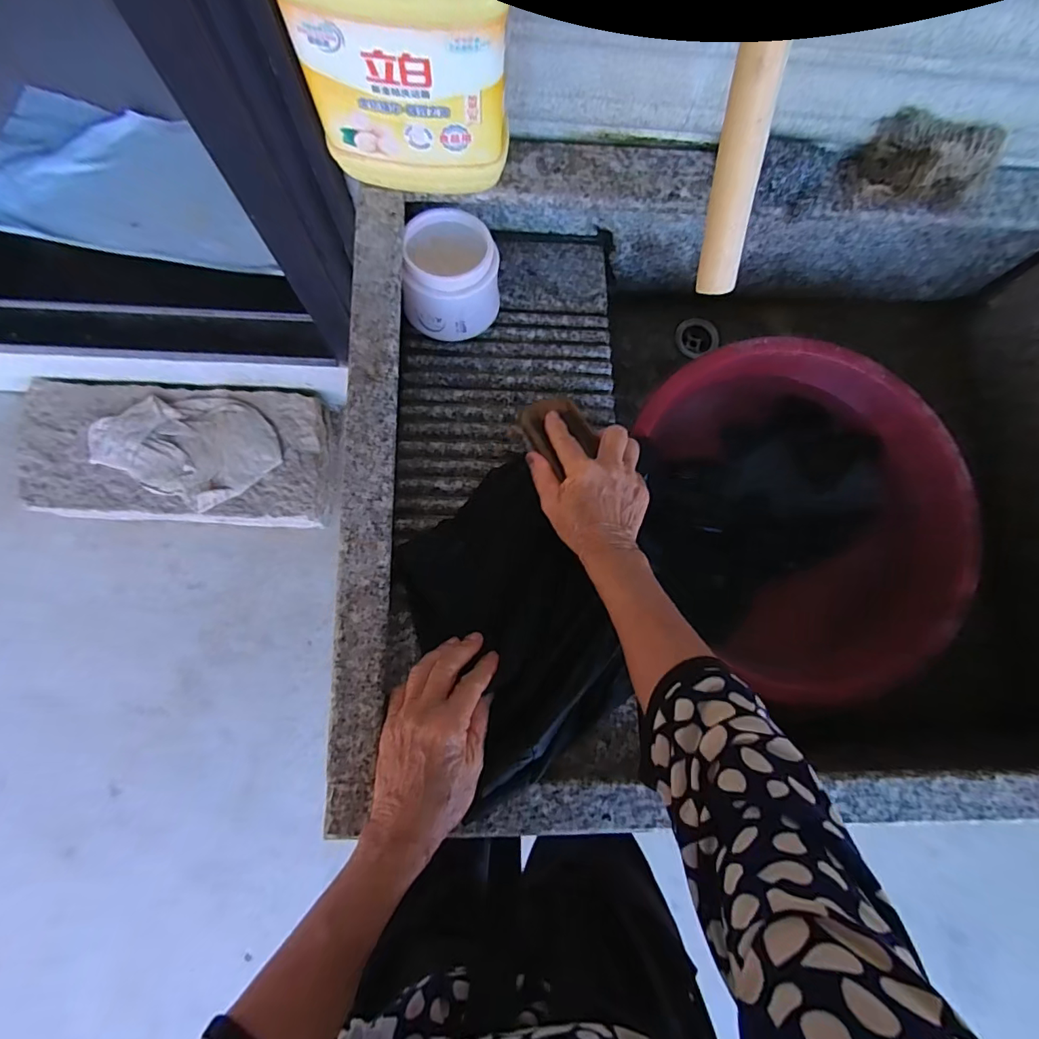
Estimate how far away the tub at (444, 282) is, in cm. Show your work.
Edge pixels: (451, 207), (451, 342)
Actual size ≈ 13.1 cm
Size in pixels = 342 - 207 = 135 px
Focal length ≈ 510 px
Depth = focal length · actual size / size in pixels = 510 · 13.1 / 135 = 49.5 cm
